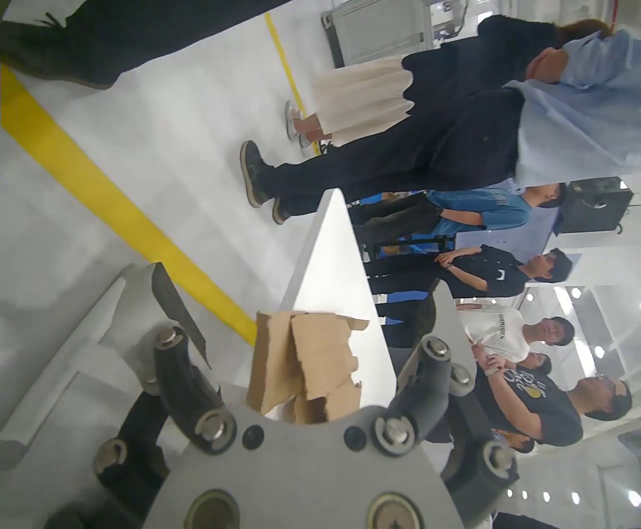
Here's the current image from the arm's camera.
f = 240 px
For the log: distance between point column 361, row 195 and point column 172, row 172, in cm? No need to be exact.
around 75 cm
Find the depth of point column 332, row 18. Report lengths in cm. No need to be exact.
around 217 cm
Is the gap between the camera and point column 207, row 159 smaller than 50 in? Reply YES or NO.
YES
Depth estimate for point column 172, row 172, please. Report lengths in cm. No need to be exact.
around 77 cm
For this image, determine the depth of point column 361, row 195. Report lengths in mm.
around 1069 mm
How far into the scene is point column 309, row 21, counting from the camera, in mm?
around 1830 mm
